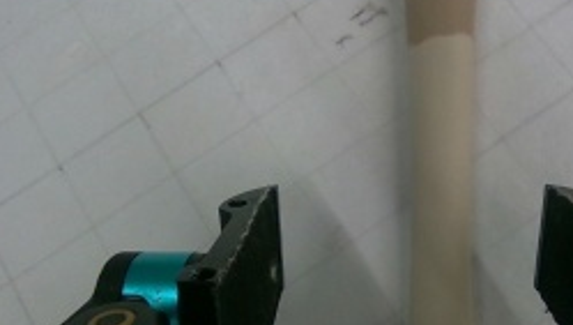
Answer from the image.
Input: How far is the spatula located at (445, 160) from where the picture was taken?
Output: approximately 111 mm
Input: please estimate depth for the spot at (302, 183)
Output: approximately 122 mm
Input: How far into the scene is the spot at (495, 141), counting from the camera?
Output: approximately 115 mm
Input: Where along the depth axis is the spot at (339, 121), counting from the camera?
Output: approximately 123 mm
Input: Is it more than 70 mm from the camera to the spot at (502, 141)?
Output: yes
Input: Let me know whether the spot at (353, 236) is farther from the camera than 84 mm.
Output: yes
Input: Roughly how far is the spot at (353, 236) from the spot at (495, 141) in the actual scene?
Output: approximately 41 mm
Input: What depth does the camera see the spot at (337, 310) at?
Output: approximately 111 mm
